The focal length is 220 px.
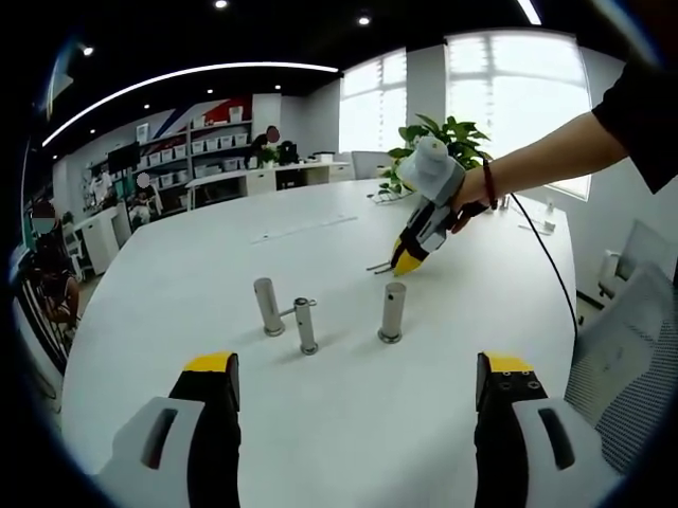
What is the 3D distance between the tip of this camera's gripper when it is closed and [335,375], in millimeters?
90

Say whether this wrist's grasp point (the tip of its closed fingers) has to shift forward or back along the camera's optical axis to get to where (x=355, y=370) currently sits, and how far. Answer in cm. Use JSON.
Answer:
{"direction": "forward", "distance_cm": 7.7}

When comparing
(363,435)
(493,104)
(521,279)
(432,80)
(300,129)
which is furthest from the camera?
(300,129)

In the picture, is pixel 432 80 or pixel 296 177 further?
pixel 296 177

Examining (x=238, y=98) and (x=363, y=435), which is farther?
(x=238, y=98)

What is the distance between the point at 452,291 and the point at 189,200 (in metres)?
3.195

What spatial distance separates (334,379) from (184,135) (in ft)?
18.530

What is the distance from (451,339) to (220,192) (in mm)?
4315

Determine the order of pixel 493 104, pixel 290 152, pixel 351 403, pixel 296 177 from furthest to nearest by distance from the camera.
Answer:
1. pixel 296 177
2. pixel 290 152
3. pixel 493 104
4. pixel 351 403

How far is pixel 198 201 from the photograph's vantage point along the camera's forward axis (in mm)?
3187

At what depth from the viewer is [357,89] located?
3.447m

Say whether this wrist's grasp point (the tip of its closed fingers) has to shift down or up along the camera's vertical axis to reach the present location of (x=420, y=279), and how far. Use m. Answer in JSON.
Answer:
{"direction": "up", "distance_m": 0.024}

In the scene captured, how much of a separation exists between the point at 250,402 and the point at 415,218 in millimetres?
316

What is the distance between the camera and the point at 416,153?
0.237 m

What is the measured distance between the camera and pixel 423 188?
0.257m

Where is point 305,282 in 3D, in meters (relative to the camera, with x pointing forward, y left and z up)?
(0.329, 0.070, -0.036)

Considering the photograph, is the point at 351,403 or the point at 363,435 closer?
the point at 363,435

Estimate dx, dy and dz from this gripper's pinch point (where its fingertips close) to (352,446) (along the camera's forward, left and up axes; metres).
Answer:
(0.009, 0.004, -0.083)

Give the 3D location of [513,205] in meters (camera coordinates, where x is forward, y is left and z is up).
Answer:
(0.967, -0.869, 0.281)

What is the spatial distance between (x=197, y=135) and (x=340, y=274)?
545.0cm

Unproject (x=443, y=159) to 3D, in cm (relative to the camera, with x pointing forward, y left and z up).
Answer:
(22.6, -10.4, 11.3)

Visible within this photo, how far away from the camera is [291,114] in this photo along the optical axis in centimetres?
484.1

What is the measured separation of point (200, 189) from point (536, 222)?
4339mm

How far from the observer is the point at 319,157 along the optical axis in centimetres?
376.4

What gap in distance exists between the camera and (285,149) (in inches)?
133.80

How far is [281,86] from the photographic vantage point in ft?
13.916

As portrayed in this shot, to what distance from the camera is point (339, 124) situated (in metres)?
4.118
